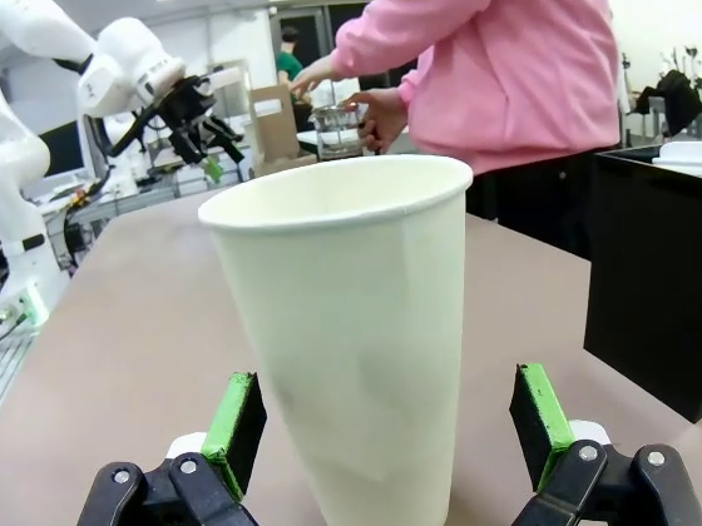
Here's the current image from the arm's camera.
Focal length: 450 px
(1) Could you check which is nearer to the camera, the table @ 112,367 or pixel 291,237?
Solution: Pixel 291,237
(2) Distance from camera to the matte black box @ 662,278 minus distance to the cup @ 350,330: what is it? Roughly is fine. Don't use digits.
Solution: Ninety-nine millimetres
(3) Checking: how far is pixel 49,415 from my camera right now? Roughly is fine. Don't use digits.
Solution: Three hundred twelve millimetres
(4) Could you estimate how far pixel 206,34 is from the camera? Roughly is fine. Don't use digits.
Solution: Five thousand six hundred twenty-eight millimetres
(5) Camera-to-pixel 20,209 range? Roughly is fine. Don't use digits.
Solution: Seven hundred sixty millimetres
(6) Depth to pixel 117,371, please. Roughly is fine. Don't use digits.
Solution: Three hundred seventy-one millimetres
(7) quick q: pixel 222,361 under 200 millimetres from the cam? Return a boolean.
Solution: False
